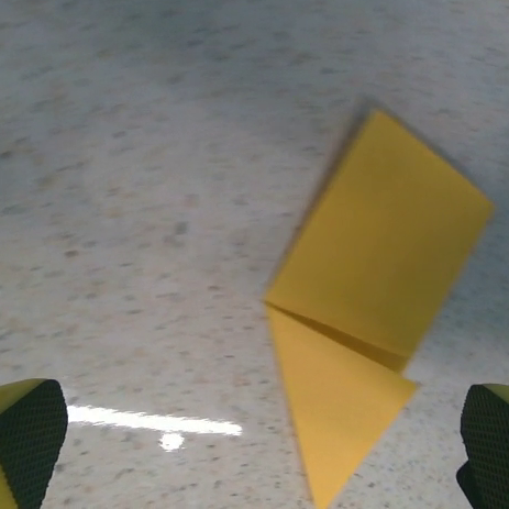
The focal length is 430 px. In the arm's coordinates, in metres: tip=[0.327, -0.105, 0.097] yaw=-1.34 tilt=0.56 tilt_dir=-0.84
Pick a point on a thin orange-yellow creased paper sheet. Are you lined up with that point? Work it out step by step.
Thin orange-yellow creased paper sheet: at (373, 264)
Spot straight below the gripper: (157, 289)
Error right in the image ≈ 0.107 m
Error up in the image ≈ -0.001 m
Image right, in the arm's axes = (cos(yaw), sin(yaw)) = (cos(-1.34), sin(-1.34)) = (0.229, -0.973)
Image up, in the arm's axes = (-sin(yaw), cos(yaw)) = (0.973, 0.229)
Move = error right × image right + error up × image up = 0.107 × (0.229, -0.973) + (-0.001) × (0.973, 0.229) = (0.024, -0.104) m
New position = tip + move = (0.327, -0.105) + (0.024, -0.104) = (0.351, -0.209) m
Distance to move = √(0.024² + (-0.104)²) = 0.107 m
Lined up (within 0.02 m)? 0.107 ≥ 0.02, so no
